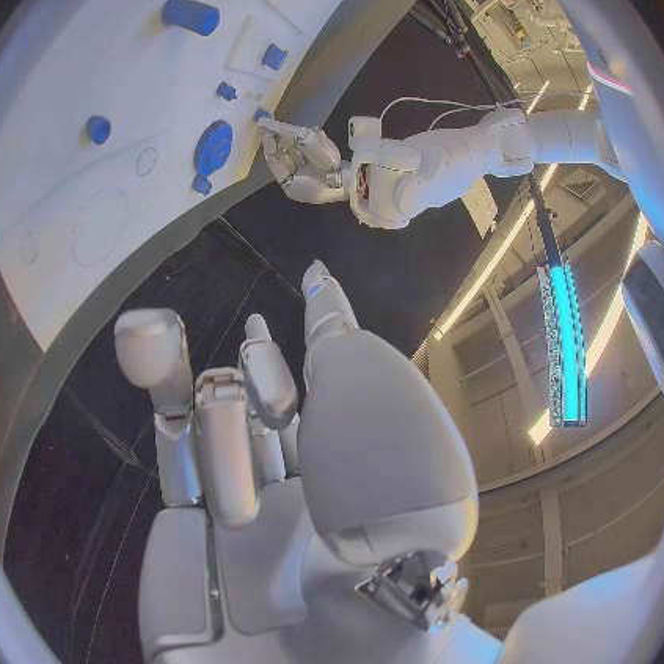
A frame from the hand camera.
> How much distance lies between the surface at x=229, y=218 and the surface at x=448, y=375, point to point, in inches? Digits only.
99.6
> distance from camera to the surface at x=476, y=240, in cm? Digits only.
110.2
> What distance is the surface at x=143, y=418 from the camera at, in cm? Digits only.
48.9
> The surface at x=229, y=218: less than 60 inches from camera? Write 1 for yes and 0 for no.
1
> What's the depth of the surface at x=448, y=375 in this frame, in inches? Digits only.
91.7
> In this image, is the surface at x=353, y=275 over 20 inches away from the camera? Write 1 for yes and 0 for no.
1
